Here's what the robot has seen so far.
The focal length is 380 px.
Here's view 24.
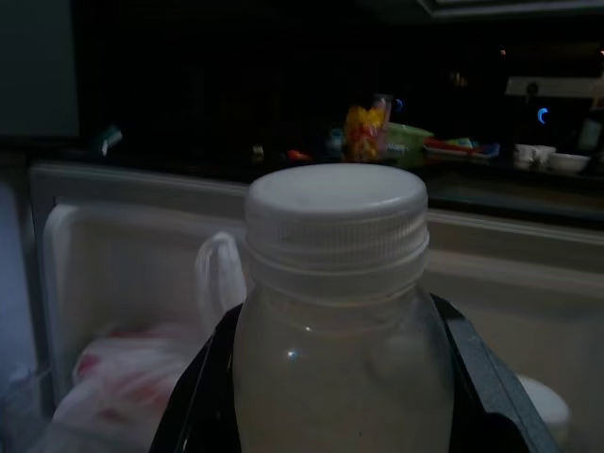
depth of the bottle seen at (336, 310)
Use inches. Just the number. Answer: 2.6
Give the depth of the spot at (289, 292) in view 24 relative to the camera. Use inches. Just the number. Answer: 2.6
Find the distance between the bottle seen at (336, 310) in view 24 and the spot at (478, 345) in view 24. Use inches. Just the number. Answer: 1.2
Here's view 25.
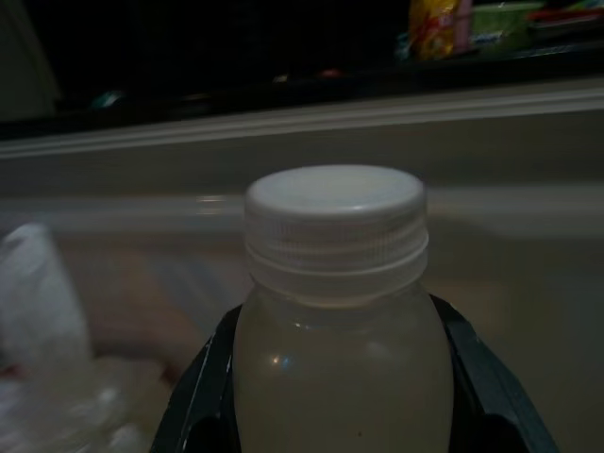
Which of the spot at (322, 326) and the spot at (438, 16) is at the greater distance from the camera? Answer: spot at (438, 16)
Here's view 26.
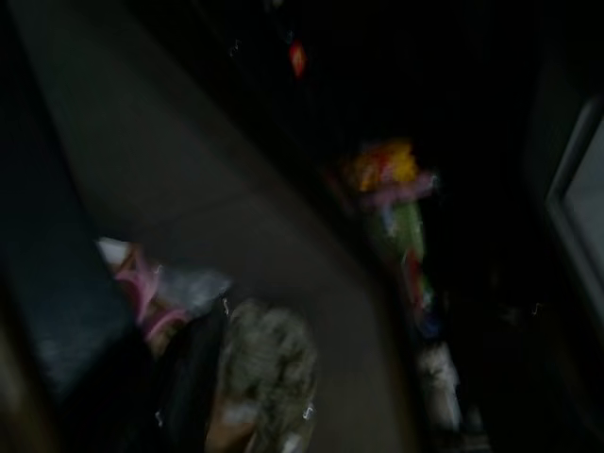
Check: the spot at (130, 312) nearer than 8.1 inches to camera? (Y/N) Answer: Y
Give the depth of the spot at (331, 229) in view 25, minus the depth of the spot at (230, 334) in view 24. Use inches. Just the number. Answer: -0.8
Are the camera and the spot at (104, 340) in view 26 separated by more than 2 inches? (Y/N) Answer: Y
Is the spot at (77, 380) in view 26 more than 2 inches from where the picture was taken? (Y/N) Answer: Y
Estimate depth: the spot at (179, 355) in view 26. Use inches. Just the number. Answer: 3.1
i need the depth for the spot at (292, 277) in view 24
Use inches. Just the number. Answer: 2.6
